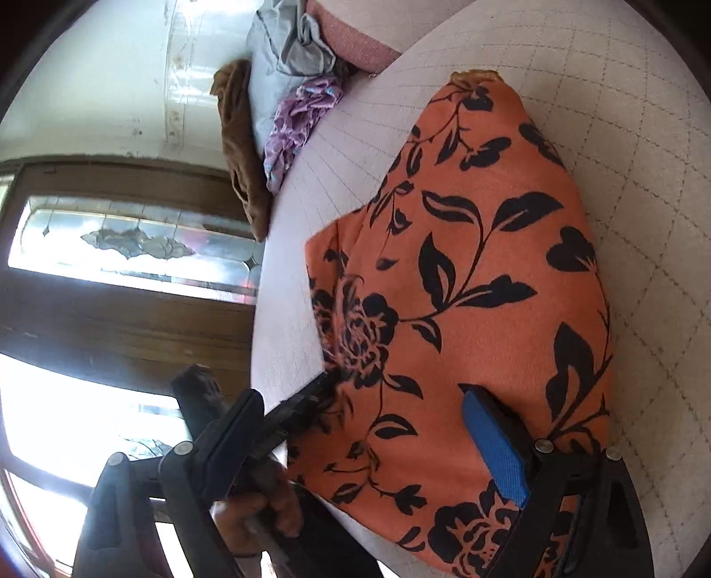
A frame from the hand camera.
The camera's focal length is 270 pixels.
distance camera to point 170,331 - 95.6 centimeters
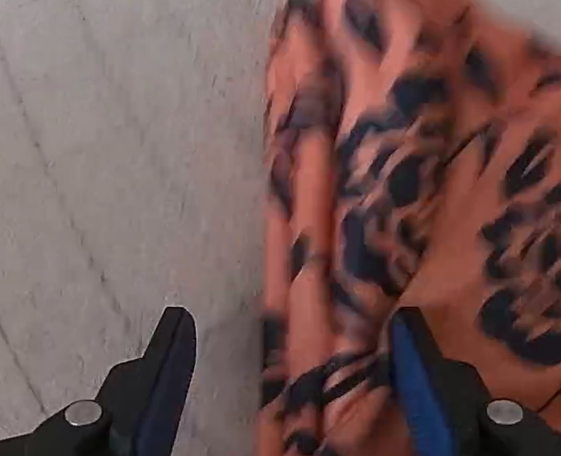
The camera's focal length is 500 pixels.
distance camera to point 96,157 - 14.6 centimeters
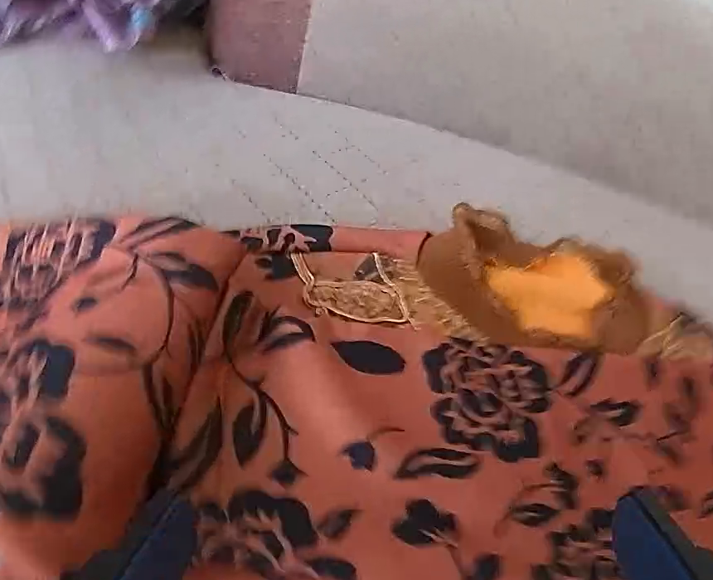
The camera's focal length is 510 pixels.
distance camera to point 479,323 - 24.8 centimeters
